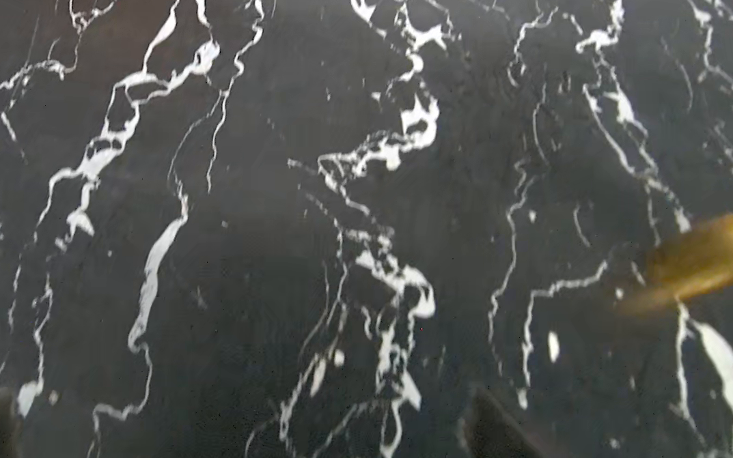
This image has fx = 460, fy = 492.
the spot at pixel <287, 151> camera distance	19.7 cm
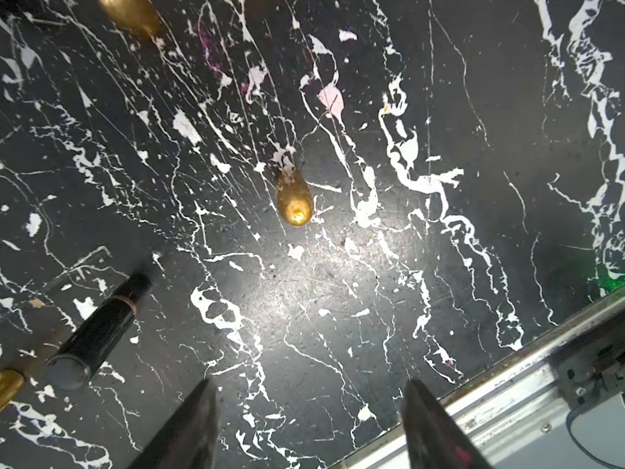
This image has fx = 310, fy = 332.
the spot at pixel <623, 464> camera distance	33.2 cm
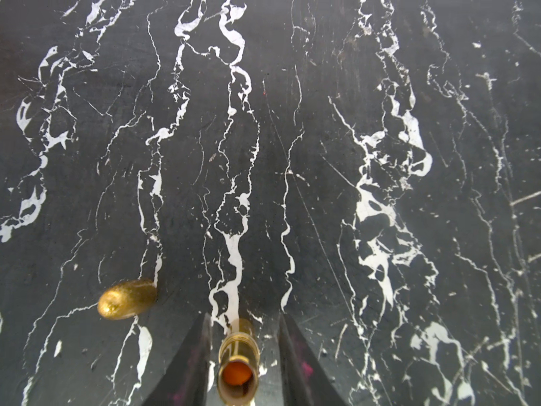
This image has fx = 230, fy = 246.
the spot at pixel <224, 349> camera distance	10.4 cm
